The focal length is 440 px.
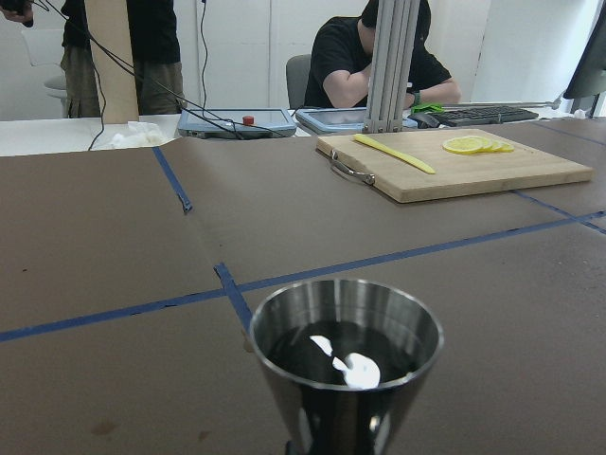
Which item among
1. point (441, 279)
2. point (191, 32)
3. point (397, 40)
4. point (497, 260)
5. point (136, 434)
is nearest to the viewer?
point (136, 434)

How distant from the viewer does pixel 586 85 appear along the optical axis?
1.130 meters

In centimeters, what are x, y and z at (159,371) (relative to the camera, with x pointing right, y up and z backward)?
(-8.6, -8.4, -26.1)

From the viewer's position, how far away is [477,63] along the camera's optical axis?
245.0 cm

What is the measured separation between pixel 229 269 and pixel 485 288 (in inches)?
8.30

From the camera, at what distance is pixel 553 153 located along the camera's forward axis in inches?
29.66

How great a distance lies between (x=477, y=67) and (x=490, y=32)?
18.5 cm

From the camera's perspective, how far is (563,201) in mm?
548

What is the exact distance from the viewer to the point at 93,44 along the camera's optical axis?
3.521 feet

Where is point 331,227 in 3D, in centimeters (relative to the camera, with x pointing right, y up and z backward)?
(2.9, 0.3, -44.8)

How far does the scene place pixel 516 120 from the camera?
1.510 metres

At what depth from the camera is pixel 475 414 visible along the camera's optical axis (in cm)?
24.4

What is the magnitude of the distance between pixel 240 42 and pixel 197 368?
2.513 metres

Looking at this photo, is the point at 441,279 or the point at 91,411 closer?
the point at 91,411

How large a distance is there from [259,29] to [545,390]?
8.477ft

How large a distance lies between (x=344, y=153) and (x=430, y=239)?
22.8cm

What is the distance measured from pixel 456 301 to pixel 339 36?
55.21 inches

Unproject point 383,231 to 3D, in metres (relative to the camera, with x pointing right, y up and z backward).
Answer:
(0.080, -0.002, -0.445)

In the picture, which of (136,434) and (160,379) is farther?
(160,379)

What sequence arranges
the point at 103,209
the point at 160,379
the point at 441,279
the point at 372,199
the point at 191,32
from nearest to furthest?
the point at 160,379
the point at 441,279
the point at 103,209
the point at 372,199
the point at 191,32

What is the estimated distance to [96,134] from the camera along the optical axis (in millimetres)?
1076

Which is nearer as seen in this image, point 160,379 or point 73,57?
point 160,379

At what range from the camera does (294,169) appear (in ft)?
1.975
